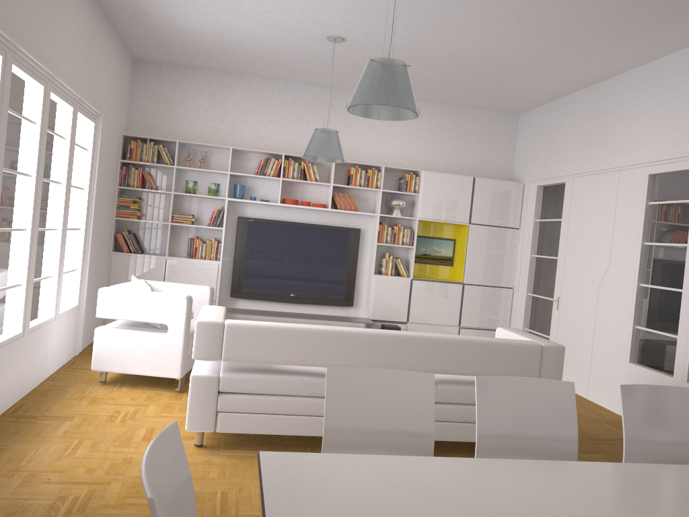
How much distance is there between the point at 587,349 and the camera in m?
6.51

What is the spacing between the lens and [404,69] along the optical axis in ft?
11.6

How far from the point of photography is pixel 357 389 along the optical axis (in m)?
2.51

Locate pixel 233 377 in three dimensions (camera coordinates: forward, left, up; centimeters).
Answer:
(390, 73, -86)

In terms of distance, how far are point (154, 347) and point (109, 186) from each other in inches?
104

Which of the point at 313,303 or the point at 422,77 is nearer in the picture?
the point at 422,77

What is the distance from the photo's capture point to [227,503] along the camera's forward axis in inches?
125

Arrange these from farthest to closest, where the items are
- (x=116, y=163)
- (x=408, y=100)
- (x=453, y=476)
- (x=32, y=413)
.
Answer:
(x=116, y=163) → (x=32, y=413) → (x=408, y=100) → (x=453, y=476)

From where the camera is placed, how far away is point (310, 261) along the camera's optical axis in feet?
26.3

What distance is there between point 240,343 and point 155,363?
1575 millimetres

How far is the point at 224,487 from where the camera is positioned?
133 inches

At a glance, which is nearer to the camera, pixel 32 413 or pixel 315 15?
pixel 32 413

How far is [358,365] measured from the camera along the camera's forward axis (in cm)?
404

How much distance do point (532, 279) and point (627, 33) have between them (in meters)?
3.57

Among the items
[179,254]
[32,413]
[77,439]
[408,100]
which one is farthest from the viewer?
[179,254]

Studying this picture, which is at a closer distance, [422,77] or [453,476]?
[453,476]

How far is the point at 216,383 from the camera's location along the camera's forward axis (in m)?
3.88

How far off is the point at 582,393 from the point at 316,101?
4.93 metres

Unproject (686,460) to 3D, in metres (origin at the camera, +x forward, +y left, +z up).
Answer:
(2.73, -1.57, -0.98)

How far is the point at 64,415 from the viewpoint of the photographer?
4.30 m

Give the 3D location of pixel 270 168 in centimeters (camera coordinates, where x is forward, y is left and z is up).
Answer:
(774, 96, 100)

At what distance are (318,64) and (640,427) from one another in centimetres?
560

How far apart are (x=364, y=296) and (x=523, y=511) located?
21.3 feet
